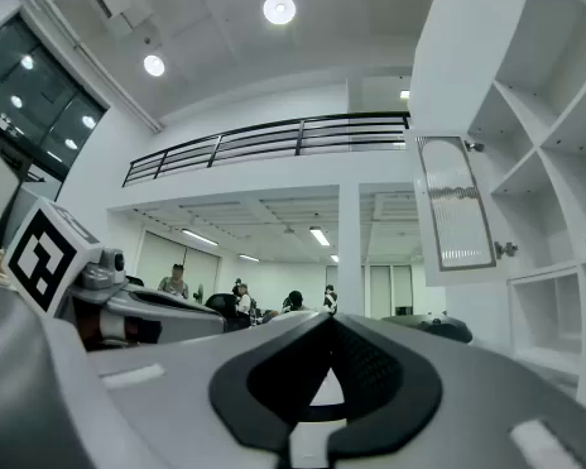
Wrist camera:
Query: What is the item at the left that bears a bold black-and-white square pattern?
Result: A cube with a fiducial marker
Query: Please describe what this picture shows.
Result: A wide-angle view from a gripper shows a bright white room with an upper balcony, several people in the background, a patterned marker cube at the left and empty shelving at the right.
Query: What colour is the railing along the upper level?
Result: Black
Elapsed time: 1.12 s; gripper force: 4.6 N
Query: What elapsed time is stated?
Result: The stated elapsed time is 1.12 s.
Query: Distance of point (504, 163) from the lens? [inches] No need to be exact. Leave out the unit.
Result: 17
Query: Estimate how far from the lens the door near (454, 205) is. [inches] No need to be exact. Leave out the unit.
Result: 20
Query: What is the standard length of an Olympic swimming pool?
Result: 50 metres
